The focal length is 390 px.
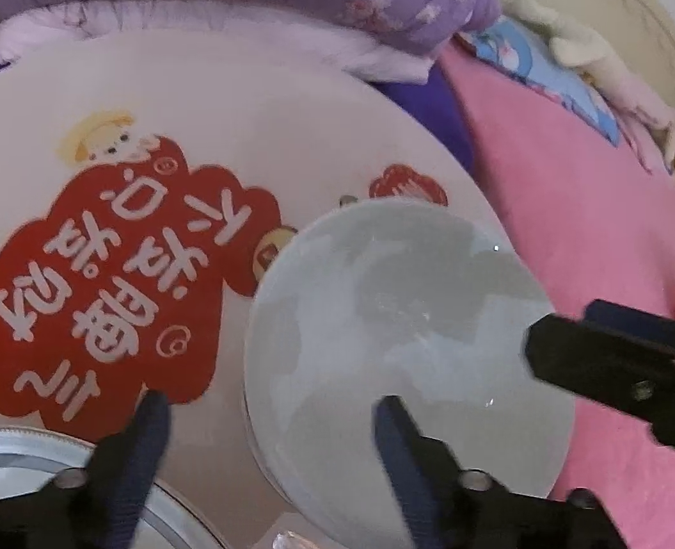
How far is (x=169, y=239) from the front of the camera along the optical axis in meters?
0.25

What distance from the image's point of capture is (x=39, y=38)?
397 mm

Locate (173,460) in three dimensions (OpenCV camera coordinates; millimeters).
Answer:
(-87, 102, 193)

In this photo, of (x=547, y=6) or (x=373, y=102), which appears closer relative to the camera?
(x=373, y=102)

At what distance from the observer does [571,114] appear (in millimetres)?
933

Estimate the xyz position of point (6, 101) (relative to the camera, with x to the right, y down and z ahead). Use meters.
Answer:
(-0.295, -0.169, 0.259)

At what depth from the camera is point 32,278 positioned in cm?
20.7

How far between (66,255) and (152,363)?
3.76 inches

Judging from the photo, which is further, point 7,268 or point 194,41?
point 194,41

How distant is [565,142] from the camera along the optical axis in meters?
0.82

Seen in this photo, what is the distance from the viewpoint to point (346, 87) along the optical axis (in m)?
0.39

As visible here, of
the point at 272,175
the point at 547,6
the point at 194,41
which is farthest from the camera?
the point at 547,6

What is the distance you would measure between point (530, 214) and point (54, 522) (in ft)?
2.29

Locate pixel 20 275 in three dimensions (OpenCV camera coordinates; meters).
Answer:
(-0.202, -0.002, 0.205)

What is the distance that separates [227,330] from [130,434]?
0.16m

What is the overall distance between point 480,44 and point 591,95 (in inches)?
19.41

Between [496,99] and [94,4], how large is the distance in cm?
76.6

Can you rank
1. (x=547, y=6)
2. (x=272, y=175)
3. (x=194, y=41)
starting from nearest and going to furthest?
(x=272, y=175) → (x=194, y=41) → (x=547, y=6)

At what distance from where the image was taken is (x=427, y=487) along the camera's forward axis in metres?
0.08

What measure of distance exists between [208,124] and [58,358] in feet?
0.71

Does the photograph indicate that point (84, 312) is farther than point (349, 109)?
No

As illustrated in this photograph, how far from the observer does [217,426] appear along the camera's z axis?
0.21 metres

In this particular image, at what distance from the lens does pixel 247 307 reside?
250 millimetres
